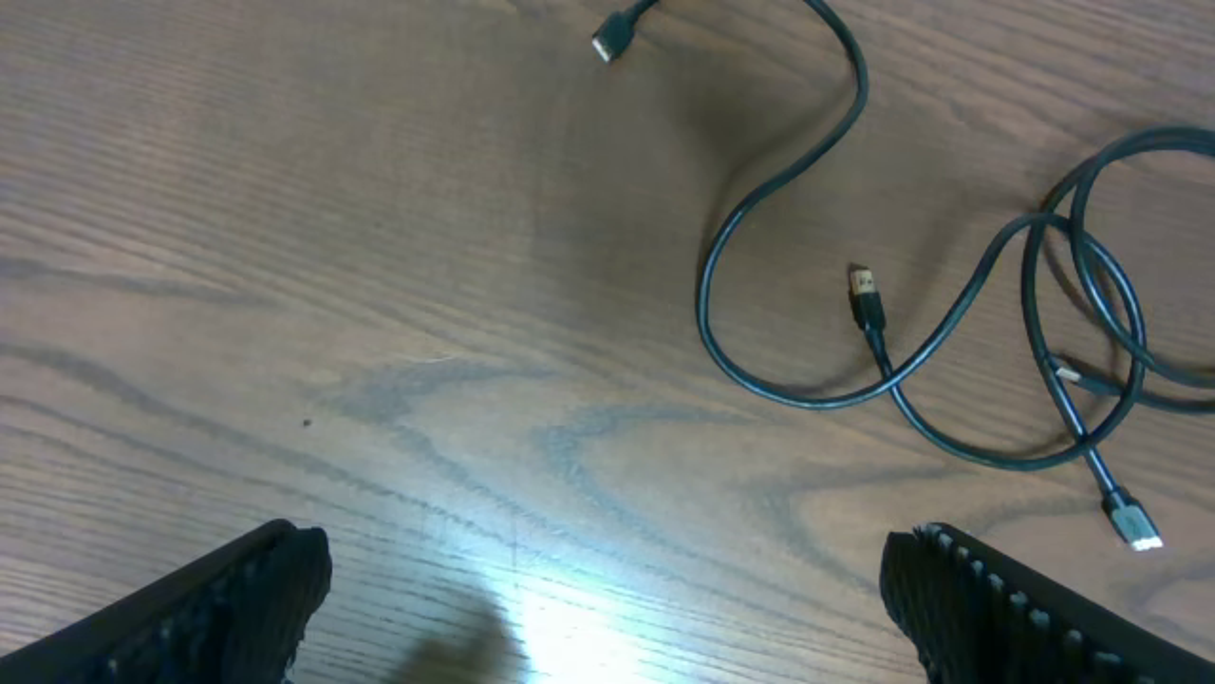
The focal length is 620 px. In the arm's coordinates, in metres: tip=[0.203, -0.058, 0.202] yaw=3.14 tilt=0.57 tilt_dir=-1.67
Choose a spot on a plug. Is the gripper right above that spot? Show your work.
Plug: pixel (1132, 523)
Where the gripper would land: (580, 458)
Error right in the picture ≈ 0.283 m
Error up in the picture ≈ -0.032 m
Picture right, in the arm's axes = (cos(yaw), sin(yaw)) = (cos(3.14), sin(3.14)) = (-1.000, 0.002)
Picture up, in the arm's axes = (-sin(yaw), cos(yaw)) = (-0.002, -1.000)
Move = error right × picture right + error up × picture up = 0.283 × (-1.000, 0.002) + (-0.032) × (-0.002, -1.000) = (-0.283, 0.033) m
Goal = tip + move = (0.203, -0.058) + (-0.283, 0.033) = (-0.080, -0.025) m
Length of the move = √((-0.283)² + 0.033²) = 0.285 m
Lined up (within 0.02 m)? 0.285 ≥ 0.02, so no
